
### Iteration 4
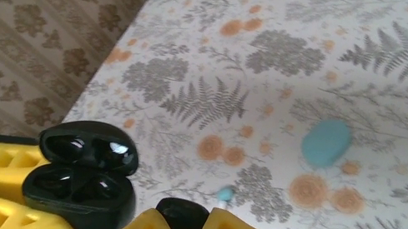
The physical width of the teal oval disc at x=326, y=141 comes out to 44 millimetres.

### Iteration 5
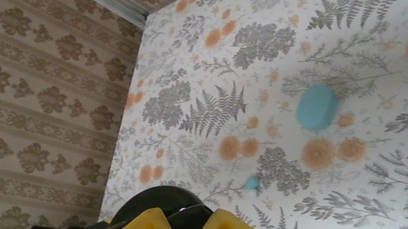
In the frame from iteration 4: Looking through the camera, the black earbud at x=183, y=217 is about 87 millimetres away.
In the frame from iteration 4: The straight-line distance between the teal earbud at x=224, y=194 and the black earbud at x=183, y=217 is 340 millimetres.
